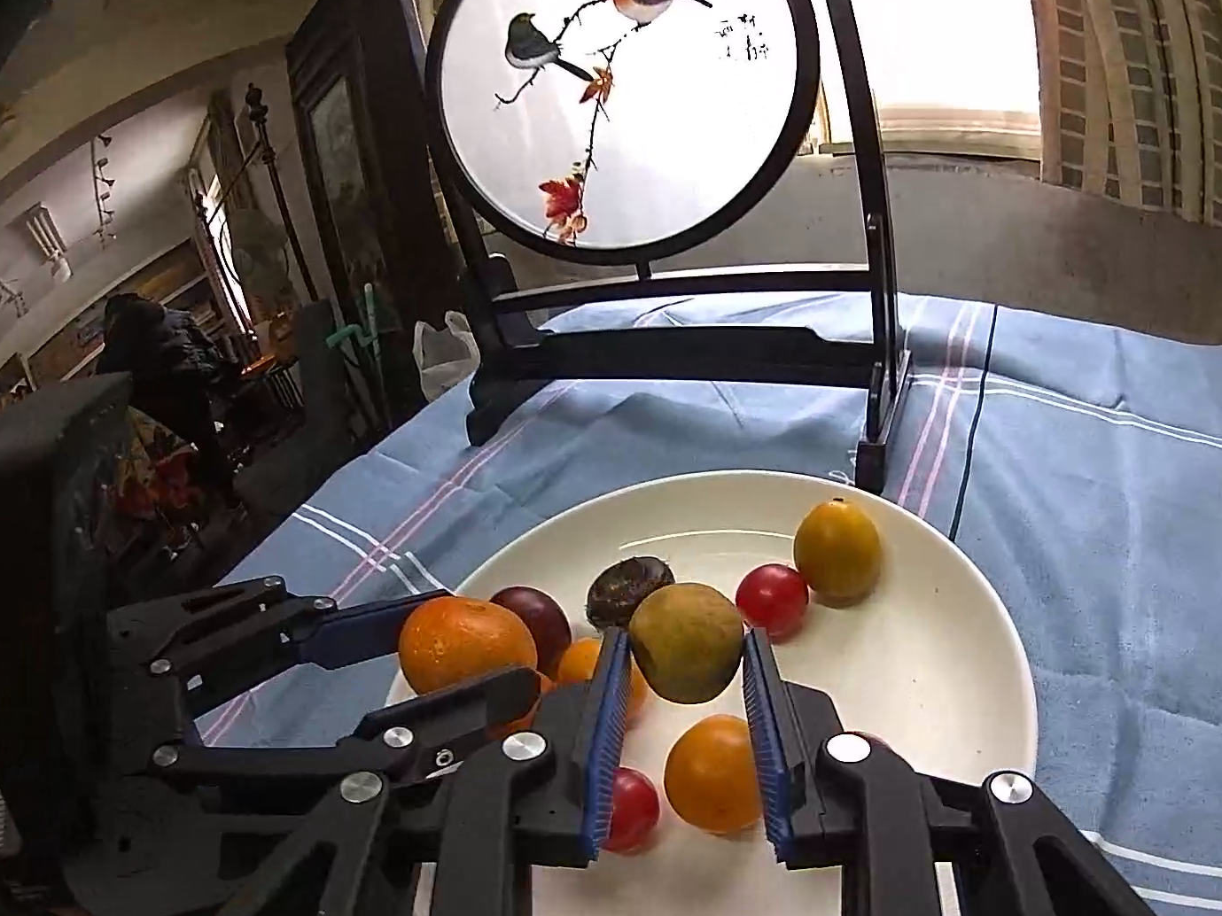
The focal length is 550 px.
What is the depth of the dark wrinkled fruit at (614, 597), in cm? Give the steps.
Physical size ~ 4.3 cm
Endpoints: (589, 621), (658, 558)
Size in the image = sqrt((658 - 589)**2 + (621 - 558)**2) = 93 px
Depth = focal length * physical size / size in the image = 550 * 4.3 / 93 = 25.4 cm
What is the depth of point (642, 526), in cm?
28.4
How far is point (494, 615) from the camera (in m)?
0.159
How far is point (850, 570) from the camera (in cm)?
22.0
